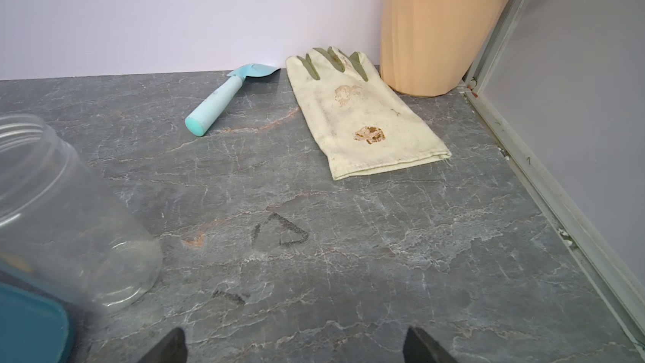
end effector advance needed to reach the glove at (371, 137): 23 centimeters
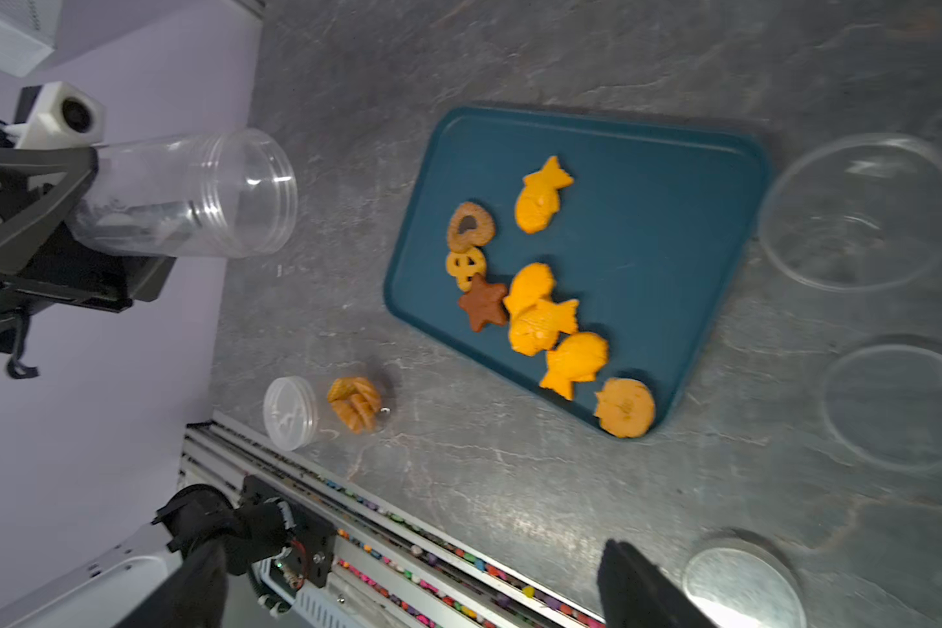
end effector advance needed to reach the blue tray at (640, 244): 27 centimeters
